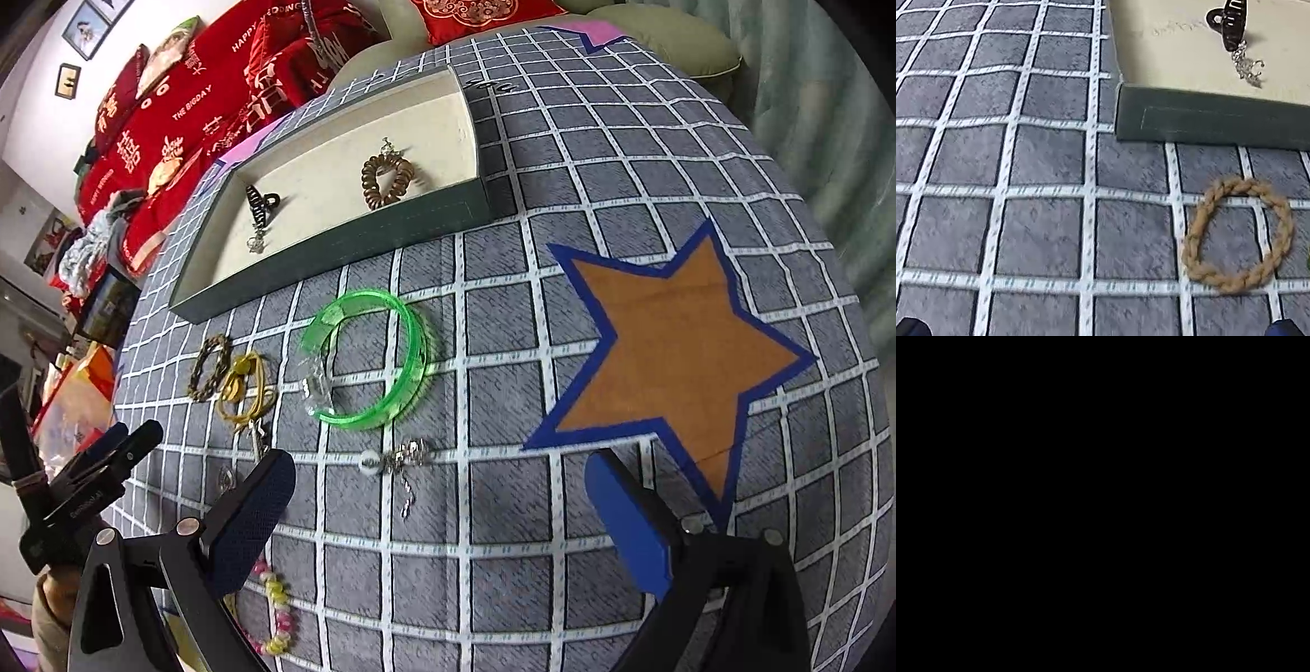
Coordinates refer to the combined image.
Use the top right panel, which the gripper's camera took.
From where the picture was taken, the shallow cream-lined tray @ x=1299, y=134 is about 19.4 centimetres away.
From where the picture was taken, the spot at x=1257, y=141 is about 19.8 centimetres away.
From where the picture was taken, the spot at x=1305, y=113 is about 18.0 centimetres away.
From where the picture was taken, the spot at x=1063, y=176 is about 18.0 centimetres away.
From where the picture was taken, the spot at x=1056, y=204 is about 17.1 centimetres away.
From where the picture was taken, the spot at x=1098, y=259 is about 15.7 centimetres away.
